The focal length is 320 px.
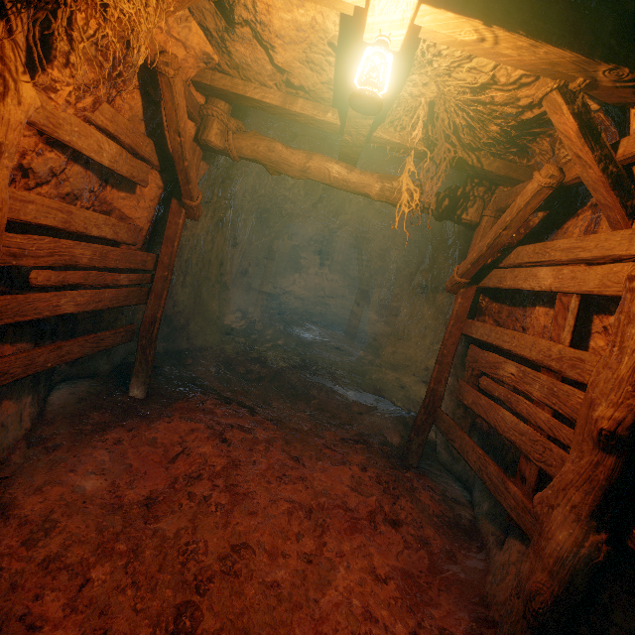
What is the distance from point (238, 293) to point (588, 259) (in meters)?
11.5

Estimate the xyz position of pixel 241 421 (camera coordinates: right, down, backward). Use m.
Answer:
(-1.09, 1.48, -4.54)

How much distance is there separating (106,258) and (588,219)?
497cm

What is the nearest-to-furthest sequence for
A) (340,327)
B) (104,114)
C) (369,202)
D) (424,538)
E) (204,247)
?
1. (104,114)
2. (424,538)
3. (204,247)
4. (369,202)
5. (340,327)

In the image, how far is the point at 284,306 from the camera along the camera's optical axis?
18.7m

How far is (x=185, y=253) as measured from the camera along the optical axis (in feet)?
21.0

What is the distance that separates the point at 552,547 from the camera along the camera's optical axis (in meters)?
2.06

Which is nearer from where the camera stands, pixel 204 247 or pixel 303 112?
pixel 303 112

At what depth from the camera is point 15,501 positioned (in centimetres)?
247

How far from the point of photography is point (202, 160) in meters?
5.00

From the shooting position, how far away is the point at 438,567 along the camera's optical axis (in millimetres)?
3102

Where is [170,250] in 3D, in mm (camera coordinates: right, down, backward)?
(-2043, -929, -4402)

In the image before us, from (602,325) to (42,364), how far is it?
506 centimetres

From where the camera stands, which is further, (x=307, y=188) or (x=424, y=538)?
(x=307, y=188)

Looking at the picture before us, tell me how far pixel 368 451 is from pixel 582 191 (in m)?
4.07

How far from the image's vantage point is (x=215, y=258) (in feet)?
25.4

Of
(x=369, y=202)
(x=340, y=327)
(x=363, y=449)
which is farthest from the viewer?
(x=340, y=327)

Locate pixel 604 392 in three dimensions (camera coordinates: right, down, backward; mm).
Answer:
(1796, 468, -1985)

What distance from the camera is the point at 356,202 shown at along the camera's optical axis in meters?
8.11

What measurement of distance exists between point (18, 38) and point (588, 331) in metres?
4.61

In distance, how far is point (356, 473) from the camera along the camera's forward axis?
404 cm

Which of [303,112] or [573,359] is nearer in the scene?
[573,359]

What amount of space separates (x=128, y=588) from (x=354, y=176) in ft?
15.5
